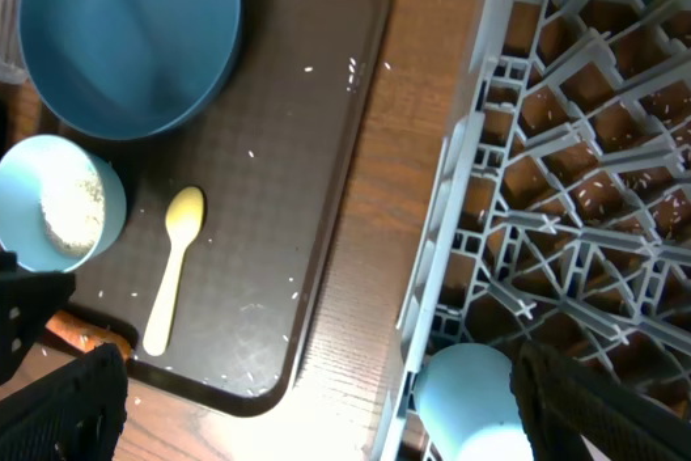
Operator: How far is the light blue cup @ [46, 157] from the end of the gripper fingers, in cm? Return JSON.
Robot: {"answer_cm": 38.3}
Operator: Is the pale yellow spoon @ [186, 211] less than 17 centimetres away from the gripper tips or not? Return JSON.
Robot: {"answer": false}
